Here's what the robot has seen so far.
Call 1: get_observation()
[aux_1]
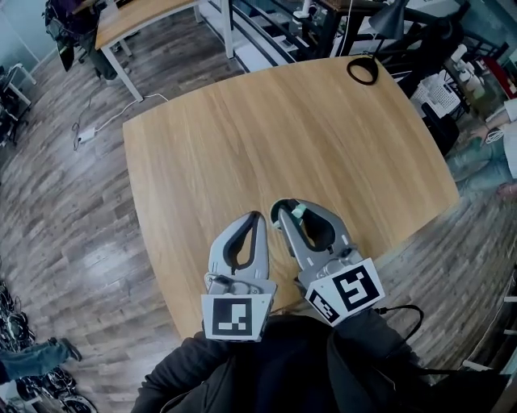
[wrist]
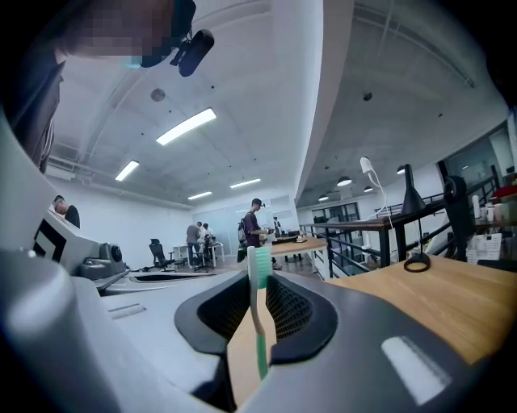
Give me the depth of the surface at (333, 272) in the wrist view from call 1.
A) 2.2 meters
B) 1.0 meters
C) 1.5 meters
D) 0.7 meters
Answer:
C
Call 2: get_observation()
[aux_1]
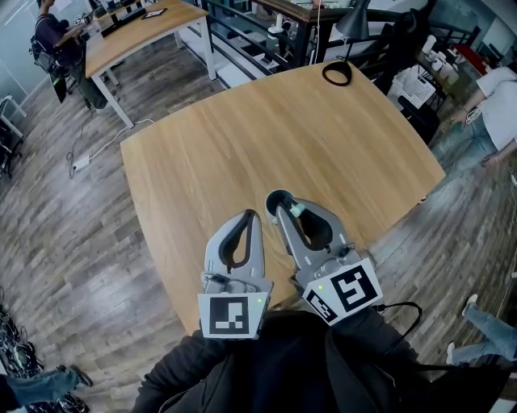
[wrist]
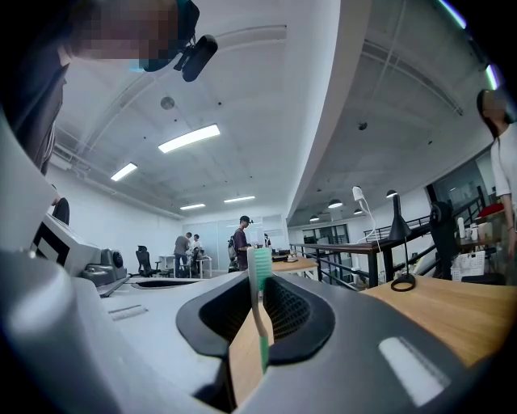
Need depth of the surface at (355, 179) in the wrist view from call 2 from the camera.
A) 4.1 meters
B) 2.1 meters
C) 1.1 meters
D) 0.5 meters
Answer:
A
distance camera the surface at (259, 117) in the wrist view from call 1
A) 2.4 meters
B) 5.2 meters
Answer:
A
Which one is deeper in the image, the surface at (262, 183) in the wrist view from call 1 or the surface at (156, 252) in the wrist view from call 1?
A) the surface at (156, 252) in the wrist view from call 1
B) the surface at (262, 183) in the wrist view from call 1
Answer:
B
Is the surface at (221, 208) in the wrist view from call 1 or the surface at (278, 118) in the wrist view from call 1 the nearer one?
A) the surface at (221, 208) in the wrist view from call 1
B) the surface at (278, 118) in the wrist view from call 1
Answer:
B
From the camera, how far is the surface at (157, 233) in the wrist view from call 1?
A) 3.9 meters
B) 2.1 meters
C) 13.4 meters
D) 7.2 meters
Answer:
A
